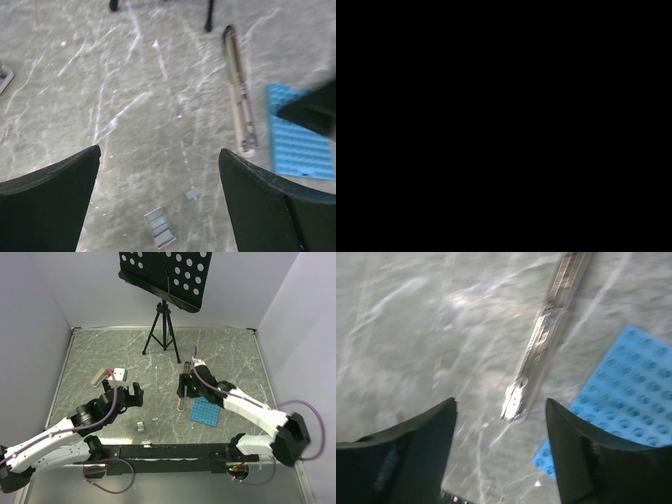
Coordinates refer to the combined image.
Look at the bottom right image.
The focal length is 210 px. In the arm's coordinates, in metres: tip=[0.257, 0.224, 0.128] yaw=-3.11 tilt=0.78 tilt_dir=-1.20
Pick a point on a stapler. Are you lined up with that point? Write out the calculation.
Stapler: pixel (540, 340)
Where the gripper would land, going straight down: (528, 382)
Gap right in the image ≈ 0.012 m
Gap up in the image ≈ 0.047 m
Image right, in the arm's axes = (cos(yaw), sin(yaw)) = (cos(-3.11), sin(-3.11)) = (-1.000, -0.032)
Image up, in the arm's axes = (-sin(yaw), cos(yaw)) = (0.032, -1.000)
Move = gap right · image right + gap up · image up = 0.012 · (-1.000, -0.032) + 0.047 · (0.032, -1.000) = (-0.010, -0.047) m
Goal = tip + move = (0.257, 0.224) + (-0.010, -0.047) = (0.247, 0.177) m
Distance to move = √((-0.010)² + (-0.047)²) = 0.048 m
Lined up (within 0.02 m)? 0.048 ≥ 0.02, so no
